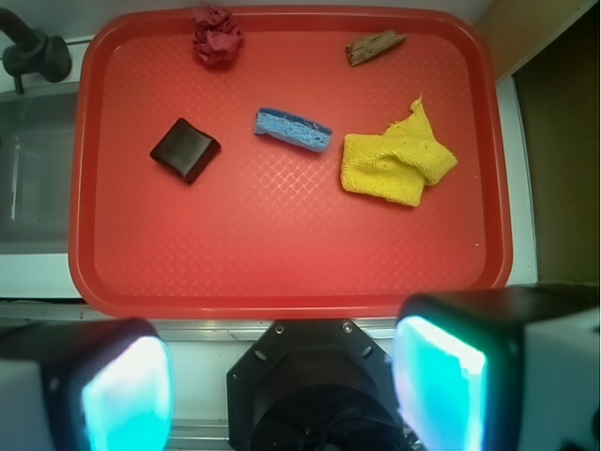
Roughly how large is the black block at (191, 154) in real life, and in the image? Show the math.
Physical size ≈ 4.6 cm
Edge pixels: (165, 135), (206, 165)
Apparent size = sqrt((206 - 165)^2 + (165 - 135)^2) = 51 px
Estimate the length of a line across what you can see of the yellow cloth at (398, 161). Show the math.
Physical size ≈ 9.7 cm
Edge pixels: (345, 189), (437, 142)
Apparent size = sqrt((437 - 345)^2 + (189 - 142)^2) = 103 px
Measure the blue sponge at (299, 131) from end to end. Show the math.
Physical size ≈ 7.0 cm
Edge pixels: (257, 119), (330, 141)
Apparent size = sqrt((330 - 257)^2 + (141 - 119)^2) = 76 px
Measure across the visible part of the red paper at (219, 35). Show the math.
Physical size ≈ 4.5 cm
Edge pixels: (194, 36), (241, 35)
Apparent size = sqrt((241 - 194)^2 + (36 - 35)^2) = 47 px
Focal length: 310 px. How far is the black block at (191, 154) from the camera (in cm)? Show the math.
Depth = focal length * physical size / apparent size = 310 * 4.6 / 51 = 28.0 cm
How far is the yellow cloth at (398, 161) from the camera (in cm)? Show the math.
Depth = focal length * physical size / apparent size = 310 * 9.7 / 103 = 29.2 cm
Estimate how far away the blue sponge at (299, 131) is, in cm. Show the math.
Depth = focal length * physical size / apparent size = 310 * 7.0 / 76 = 28.6 cm
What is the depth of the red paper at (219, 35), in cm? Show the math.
Depth = focal length * physical size / apparent size = 310 * 4.5 / 47 = 29.7 cm
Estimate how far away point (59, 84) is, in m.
0.309
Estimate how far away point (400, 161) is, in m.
0.282
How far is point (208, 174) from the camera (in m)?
0.293
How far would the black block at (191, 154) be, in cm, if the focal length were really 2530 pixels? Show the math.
Depth = focal length * physical size / apparent size = 2530 * 4.6 / 51 = 228.2 cm
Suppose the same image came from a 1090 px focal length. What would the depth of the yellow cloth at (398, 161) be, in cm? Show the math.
Depth = focal length * physical size / apparent size = 1090 * 9.7 / 103 = 102.7 cm
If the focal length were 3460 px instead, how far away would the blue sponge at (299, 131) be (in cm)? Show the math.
Depth = focal length * physical size / apparent size = 3460 * 7.0 / 76 = 318.7 cm
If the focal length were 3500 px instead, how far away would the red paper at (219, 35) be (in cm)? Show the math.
Depth = focal length * physical size / apparent size = 3500 * 4.5 / 47 = 335.1 cm
